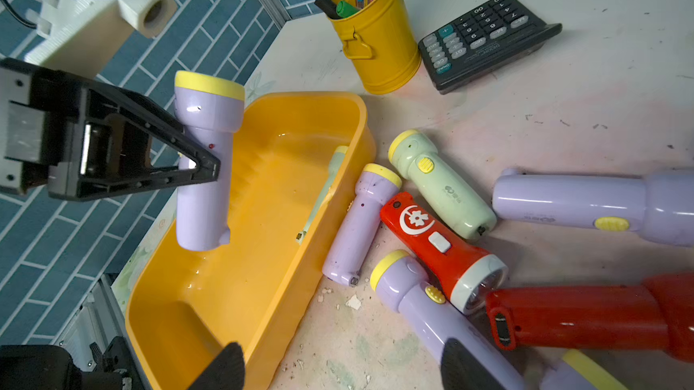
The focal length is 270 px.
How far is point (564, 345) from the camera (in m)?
0.176
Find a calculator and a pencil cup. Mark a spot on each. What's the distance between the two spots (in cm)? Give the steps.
Calculator: pixel (498, 32), depth ≈ 31.3 cm
Pencil cup: pixel (375, 32), depth ≈ 32.7 cm
Gap in the image plane ≈ 14.0 cm
Depth gap = 32.7 - 31.3 = 1.4 cm
Straight-line distance = √(gap in the image plane² + depth gap²) = √(14.0² + 1.4²) = 14.1 cm
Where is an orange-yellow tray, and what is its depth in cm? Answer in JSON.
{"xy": [235, 292], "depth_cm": 36.7}
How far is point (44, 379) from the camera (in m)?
0.296
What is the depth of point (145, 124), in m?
0.168
